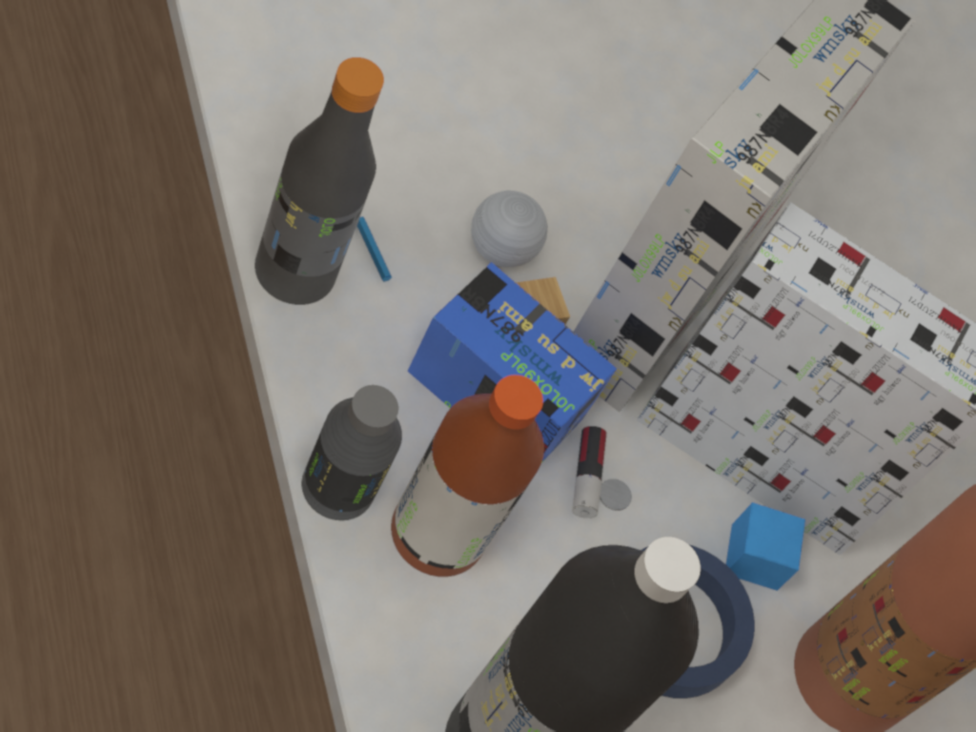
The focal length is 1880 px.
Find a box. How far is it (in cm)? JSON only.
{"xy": [509, 344], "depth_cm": 127.9}
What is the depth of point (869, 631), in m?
1.205
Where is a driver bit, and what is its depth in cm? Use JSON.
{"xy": [374, 250], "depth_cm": 137.3}
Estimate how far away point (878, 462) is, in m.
1.261
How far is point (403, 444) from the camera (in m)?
1.311
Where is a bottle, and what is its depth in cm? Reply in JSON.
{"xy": [470, 478], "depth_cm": 114.9}
